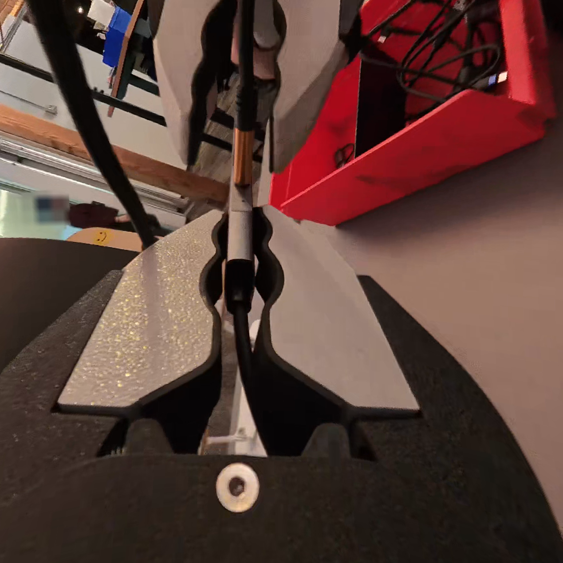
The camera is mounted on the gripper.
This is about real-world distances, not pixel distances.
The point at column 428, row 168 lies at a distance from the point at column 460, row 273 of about 10.3 centimeters.
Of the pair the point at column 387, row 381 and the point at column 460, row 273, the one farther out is the point at column 460, row 273.
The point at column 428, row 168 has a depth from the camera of 35.0 centimeters.
